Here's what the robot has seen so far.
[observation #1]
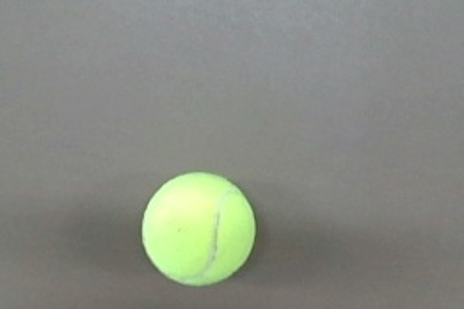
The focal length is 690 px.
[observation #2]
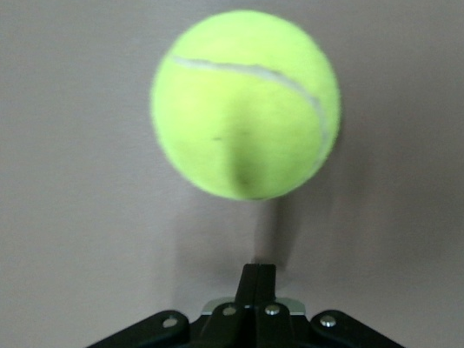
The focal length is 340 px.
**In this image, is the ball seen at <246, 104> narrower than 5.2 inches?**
Yes.

